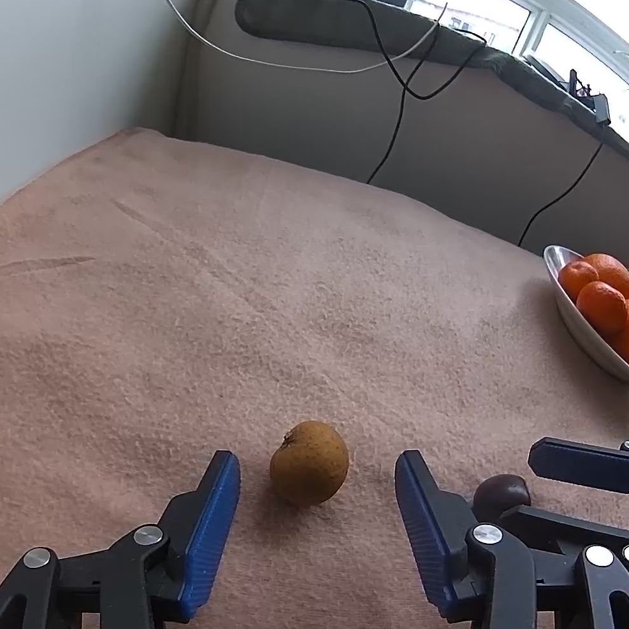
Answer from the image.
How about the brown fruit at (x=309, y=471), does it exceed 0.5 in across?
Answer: yes
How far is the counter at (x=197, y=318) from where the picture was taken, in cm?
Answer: 17.3 cm
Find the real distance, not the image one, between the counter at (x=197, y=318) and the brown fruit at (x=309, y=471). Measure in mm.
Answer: 93 mm
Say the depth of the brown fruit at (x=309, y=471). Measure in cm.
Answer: 11.6 cm
